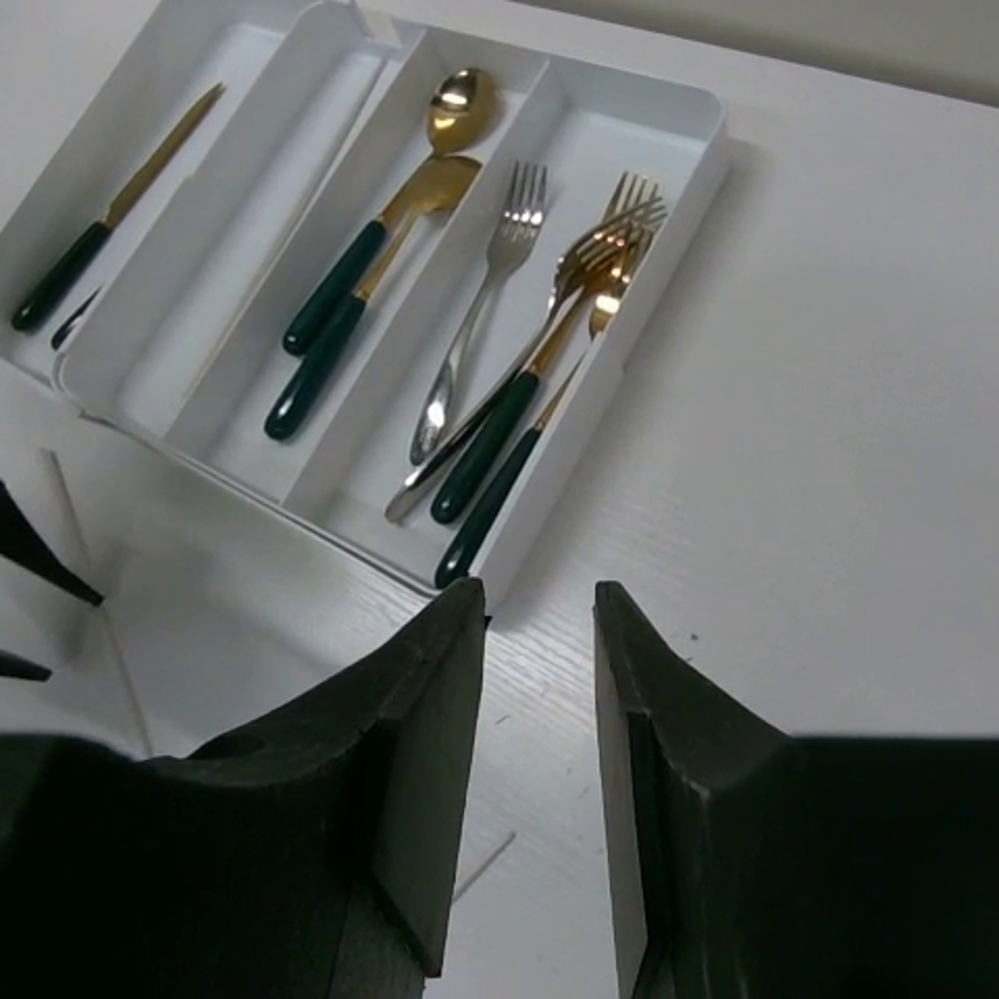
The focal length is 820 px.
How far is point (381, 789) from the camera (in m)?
0.074
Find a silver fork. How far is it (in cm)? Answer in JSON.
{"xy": [523, 207], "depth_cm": 41.5}
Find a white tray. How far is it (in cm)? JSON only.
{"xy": [311, 140], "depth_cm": 47.5}
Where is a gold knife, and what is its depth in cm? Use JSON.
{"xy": [42, 300], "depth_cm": 48.5}
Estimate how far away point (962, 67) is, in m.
0.375
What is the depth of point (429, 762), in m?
0.096
